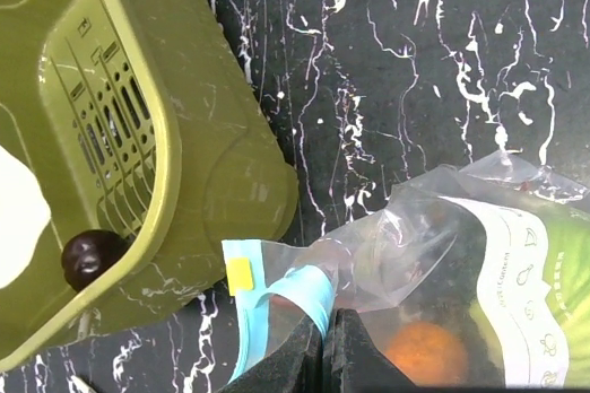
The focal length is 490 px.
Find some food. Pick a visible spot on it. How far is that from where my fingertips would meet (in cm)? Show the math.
Where the fingertips would meet: pixel (327, 319), depth ≈ 14.9 cm
Food: pixel (95, 249), depth ≈ 44.3 cm
Ahead = object depth - fingertip depth = 44.3 - 14.9 = 29.4 cm
Right of the fingertips ≈ -22.7 cm
Down from the fingertips ≈ -2.9 cm
Distance = sqrt(ahead^2 + right^2 + down^2) = sqrt(29.4^2 + (-22.7)^2 + (-2.9)^2) = 37.3 cm
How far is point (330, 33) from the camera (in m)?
0.403
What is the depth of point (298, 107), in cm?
42.0
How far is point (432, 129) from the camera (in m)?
0.366
